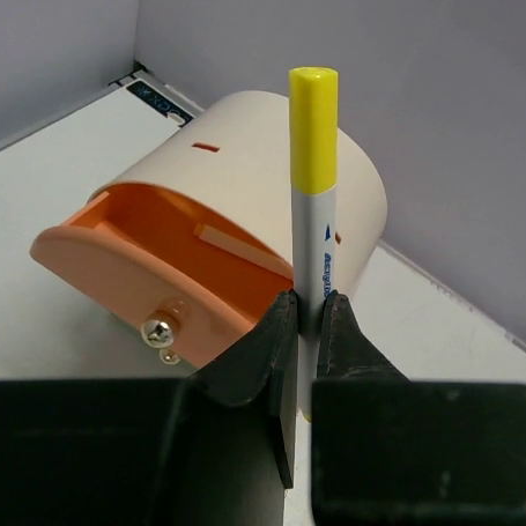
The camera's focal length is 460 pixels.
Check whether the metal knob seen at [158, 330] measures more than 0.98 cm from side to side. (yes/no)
yes

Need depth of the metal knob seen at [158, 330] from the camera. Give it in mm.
roughly 280 mm

